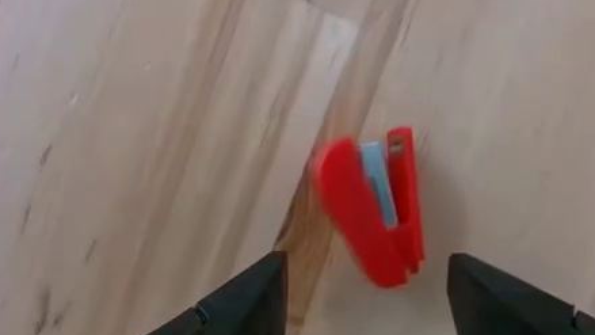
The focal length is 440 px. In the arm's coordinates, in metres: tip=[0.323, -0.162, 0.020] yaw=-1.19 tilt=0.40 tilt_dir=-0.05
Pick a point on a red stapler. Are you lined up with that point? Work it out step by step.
Red stapler: at (374, 210)
Going straight down, the gripper lands at: (366, 276)
Gap right in the image ≈ 0.001 m
Gap up in the image ≈ 0.017 m
Image right, in the arm's axes = (cos(yaw), sin(yaw)) = (cos(-1.19), sin(-1.19)) = (0.372, -0.928)
Image up, in the arm's axes = (-sin(yaw), cos(yaw)) = (0.928, 0.372)
Move = gap right × image right + gap up × image up = 0.001 × (0.372, -0.928) + 0.017 × (0.928, 0.372) = (0.016, 0.005) m
Goal = tip + move = (0.323, -0.162) + (0.016, 0.005) = (0.339, -0.157) m
Length of the move = √(0.016² + 0.005²) = 0.017 m
Lined up (within 0.02 m)? 0.017 < 0.02, so yes
